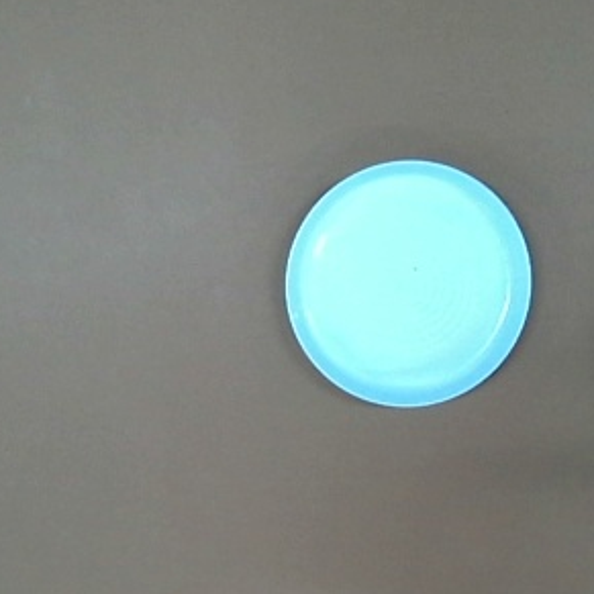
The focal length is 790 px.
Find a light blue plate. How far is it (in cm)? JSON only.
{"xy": [409, 280], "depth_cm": 61.0}
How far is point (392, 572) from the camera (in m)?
0.663
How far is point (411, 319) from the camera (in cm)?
61.5
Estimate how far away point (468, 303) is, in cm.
60.9
